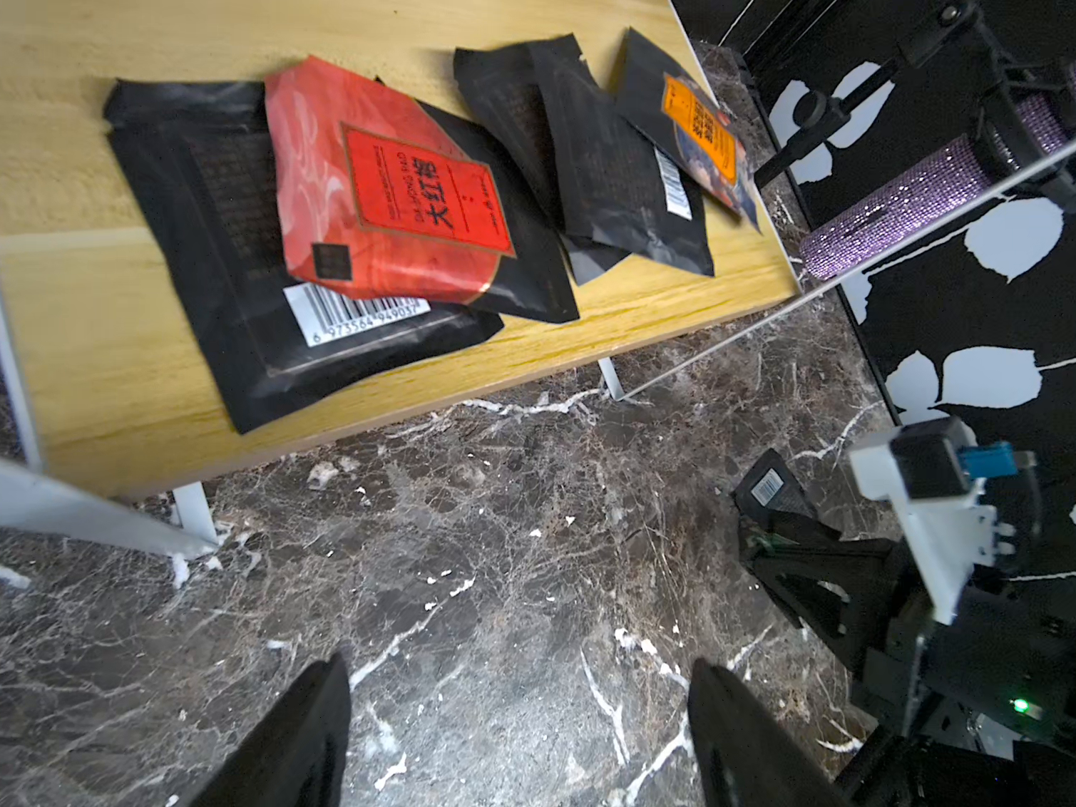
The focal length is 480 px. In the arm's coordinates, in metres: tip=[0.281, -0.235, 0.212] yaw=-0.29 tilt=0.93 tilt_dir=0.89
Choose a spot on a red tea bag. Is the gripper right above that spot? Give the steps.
Red tea bag: pixel (384, 187)
Where the gripper would land: (369, 640)
Offset right in the image ~ -0.038 m (as if seen from straight overhead; perspective puts the point's pixel right of the landing spot)
Offset up in the image ~ 0.118 m
Image right, in the arm's axes = (cos(yaw), sin(yaw)) = (cos(-0.29), sin(-0.29)) = (0.958, -0.286)
Image up, in the arm's axes = (-sin(yaw), cos(yaw)) = (0.286, 0.958)
Move = offset right * image right + offset up * image up = -0.038 * (0.958, -0.286) + 0.118 * (0.286, 0.958) = (-0.003, 0.124) m
Target = tip + move = (0.281, -0.235) + (-0.003, 0.124) = (0.278, -0.111) m
Distance to move = sqrt((-0.003)**2 + 0.124**2) = 0.124 m
Lined up (within 0.02 m)? 0.124 >= 0.02, so no
